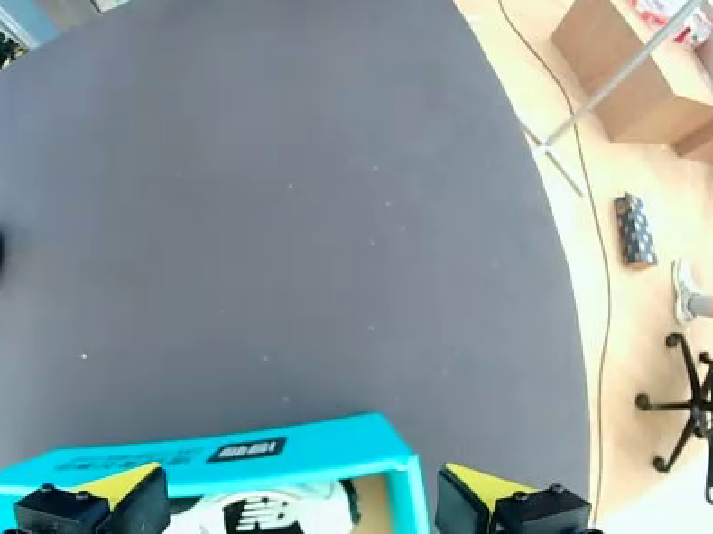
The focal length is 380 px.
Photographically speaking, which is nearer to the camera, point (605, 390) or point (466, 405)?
point (466, 405)

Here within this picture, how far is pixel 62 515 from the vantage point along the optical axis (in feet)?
0.15

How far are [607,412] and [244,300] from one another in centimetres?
136.4

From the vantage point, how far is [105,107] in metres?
0.37

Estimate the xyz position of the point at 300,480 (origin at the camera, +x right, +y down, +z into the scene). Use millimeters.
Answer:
(-29, 118, 186)

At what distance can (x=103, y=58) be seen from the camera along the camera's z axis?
0.39 meters

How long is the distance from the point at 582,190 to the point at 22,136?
1.60 meters

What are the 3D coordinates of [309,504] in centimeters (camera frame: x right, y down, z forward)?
(-2.7, 15.5, 21.5)

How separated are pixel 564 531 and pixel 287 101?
0.42 metres

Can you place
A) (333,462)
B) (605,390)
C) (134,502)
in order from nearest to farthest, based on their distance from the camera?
(134,502) → (333,462) → (605,390)

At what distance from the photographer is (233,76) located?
38.9cm

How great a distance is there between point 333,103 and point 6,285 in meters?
0.44

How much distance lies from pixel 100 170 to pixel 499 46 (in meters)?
1.59

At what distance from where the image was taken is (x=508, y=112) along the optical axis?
0.41 m

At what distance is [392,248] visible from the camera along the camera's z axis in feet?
1.18

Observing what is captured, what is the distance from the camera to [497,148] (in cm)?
39.4

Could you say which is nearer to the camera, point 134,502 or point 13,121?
point 134,502

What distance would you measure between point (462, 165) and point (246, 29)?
0.31m

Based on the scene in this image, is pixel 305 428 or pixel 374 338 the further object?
pixel 374 338

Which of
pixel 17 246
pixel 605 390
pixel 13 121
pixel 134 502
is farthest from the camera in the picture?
pixel 605 390

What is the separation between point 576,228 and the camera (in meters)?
1.23

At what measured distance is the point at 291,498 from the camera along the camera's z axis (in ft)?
0.71

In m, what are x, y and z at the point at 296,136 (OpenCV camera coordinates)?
(-0.058, -0.137, 0.377)
